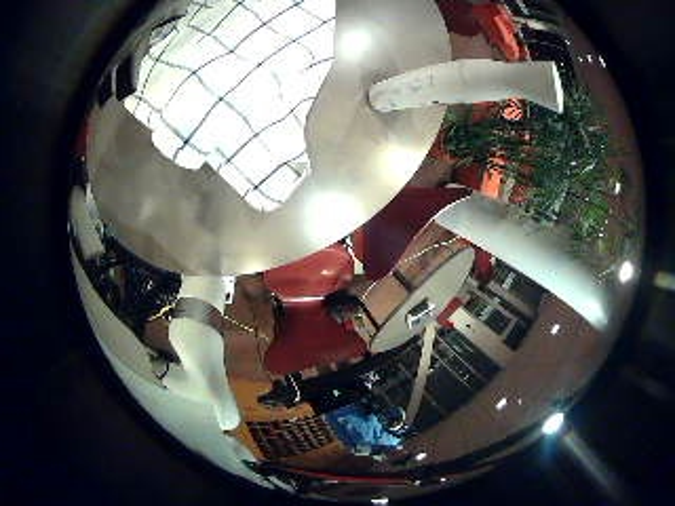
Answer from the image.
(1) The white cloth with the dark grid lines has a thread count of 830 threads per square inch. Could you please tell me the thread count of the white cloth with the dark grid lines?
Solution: The cloth has a thread count of 830 threads per square inch.
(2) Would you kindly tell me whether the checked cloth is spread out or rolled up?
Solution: Spread out
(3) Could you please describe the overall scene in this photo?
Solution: This is a fisheye view of an indoor space, with a rounded pale table carrying a white cloth with a dark grid pattern. Red chairs, another round table, green plants and thick white columns can be seen around it. Bright lights shine from the ceiling, and there is something bright blue near the bottom.
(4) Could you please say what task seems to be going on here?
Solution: It appears to involve handling or arranging a checked cloth on a table, though no action is clearly visible.
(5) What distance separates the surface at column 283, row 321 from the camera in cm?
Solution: 68.6 cm.
